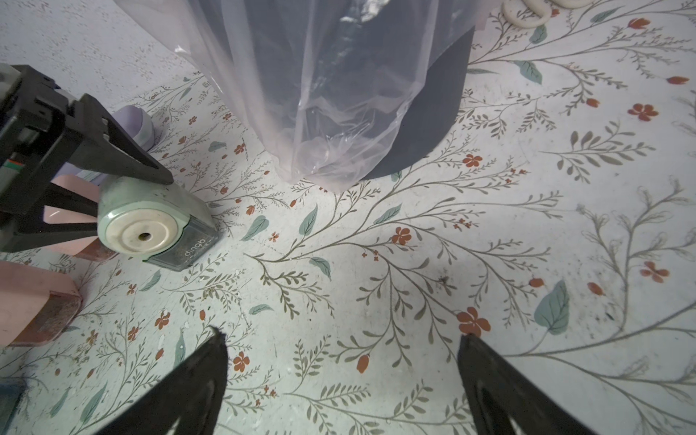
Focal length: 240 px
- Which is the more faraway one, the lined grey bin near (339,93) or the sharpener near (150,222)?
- The sharpener
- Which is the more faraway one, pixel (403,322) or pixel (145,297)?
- Pixel (145,297)
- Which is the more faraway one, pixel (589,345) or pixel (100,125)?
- Pixel (100,125)
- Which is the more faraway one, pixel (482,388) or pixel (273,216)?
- Pixel (273,216)
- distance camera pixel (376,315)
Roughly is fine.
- Around 187 millimetres
